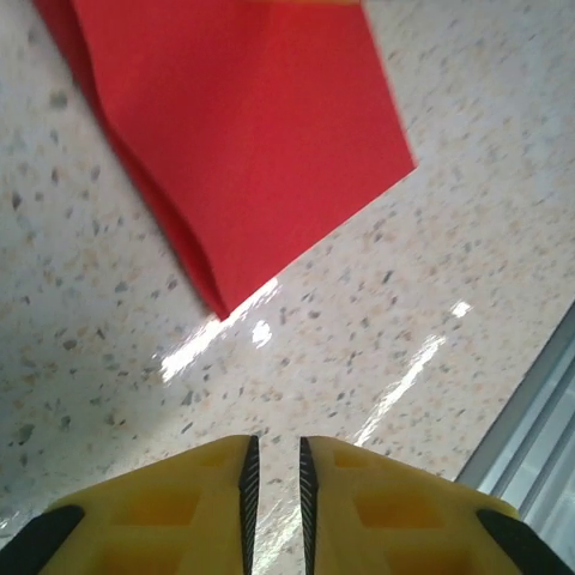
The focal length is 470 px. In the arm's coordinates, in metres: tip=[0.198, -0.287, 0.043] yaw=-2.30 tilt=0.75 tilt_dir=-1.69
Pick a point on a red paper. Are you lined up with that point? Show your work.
Red paper: at (247, 116)
Spot straight below the gripper: (198, 410)
Gap right in the image ≈ 0.014 m
Gap up in the image ≈ 0.077 m
Image right, in the arm's axes = (cos(yaw), sin(yaw)) = (cos(-2.30), sin(-2.30)) = (-0.666, -0.746)
Image up, in the arm's axes = (-sin(yaw), cos(yaw)) = (0.746, -0.666)
Move = gap right * image right + gap up * image up = 0.014 * (-0.666, -0.746) + 0.077 * (0.746, -0.666) = (0.048, -0.062) m
Goal = tip + move = (0.198, -0.287) + (0.048, -0.062) = (0.246, -0.349) m
Length of the move = sqrt(0.048^2 + (-0.062)^2) = 0.078 m
Lined up (within 0.02 m)? 0.078 >= 0.02, so no
